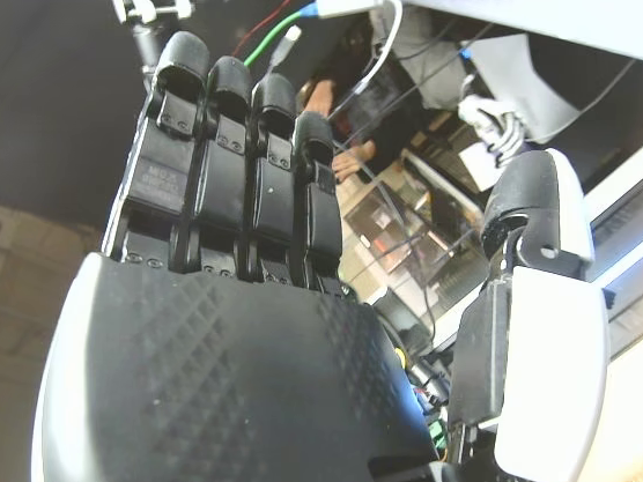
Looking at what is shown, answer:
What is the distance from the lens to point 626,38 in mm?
292

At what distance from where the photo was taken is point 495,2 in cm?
37.8

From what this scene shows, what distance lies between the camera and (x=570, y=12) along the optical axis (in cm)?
31.5

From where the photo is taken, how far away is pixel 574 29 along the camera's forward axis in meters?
0.327

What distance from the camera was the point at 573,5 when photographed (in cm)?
30.8

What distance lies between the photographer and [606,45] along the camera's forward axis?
0.311 meters

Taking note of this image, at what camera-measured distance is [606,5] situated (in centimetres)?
28.4
